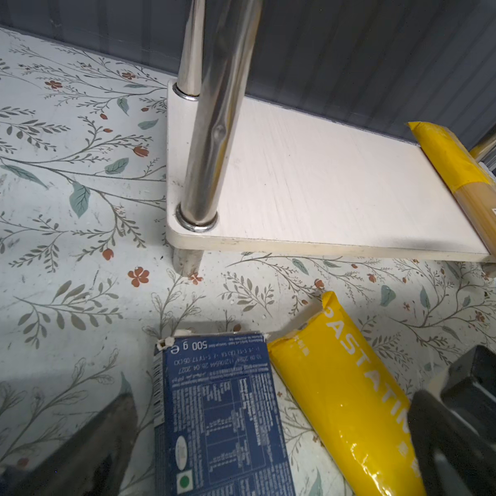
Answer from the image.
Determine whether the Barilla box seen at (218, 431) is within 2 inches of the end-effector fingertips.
nope
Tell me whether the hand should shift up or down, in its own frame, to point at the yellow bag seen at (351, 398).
down
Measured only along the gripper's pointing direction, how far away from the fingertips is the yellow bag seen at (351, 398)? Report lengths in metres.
0.076 metres
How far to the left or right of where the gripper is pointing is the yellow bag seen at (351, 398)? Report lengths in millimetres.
59 millimetres to the right
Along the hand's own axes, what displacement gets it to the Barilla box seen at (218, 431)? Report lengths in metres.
0.031 metres to the left / 0.074 metres down / 0.037 metres forward
